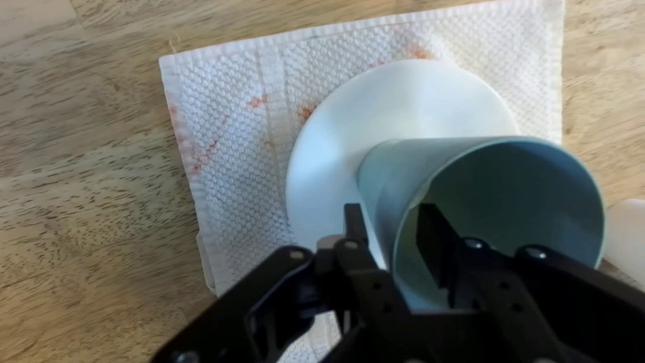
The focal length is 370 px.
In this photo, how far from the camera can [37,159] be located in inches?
9.37

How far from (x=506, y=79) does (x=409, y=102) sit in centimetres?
7.8

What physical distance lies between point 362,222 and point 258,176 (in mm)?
130

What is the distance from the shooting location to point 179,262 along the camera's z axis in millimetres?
269

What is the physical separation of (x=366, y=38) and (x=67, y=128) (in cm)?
20.2

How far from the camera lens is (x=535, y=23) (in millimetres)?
262

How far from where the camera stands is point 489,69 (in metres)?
0.27

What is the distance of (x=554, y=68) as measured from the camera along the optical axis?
27.3 cm

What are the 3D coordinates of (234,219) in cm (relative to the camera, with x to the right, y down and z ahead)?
(-6.5, 2.5, 26.3)

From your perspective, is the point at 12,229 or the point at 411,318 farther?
the point at 12,229

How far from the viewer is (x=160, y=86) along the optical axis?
0.24 metres

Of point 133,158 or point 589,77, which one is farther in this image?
point 589,77

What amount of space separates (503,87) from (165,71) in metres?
0.23

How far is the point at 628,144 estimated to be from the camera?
30.0cm

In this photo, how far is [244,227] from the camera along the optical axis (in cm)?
26.5

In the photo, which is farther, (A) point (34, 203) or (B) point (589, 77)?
(B) point (589, 77)

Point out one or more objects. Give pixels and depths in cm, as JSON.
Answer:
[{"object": "grey-blue cup", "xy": [484, 193], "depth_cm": 21.7}, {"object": "paper towel", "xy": [227, 126], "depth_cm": 24.7}, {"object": "white plate", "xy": [322, 166], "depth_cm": 25.7}]

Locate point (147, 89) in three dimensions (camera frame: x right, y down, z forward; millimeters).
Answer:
(-114, -60, 237)
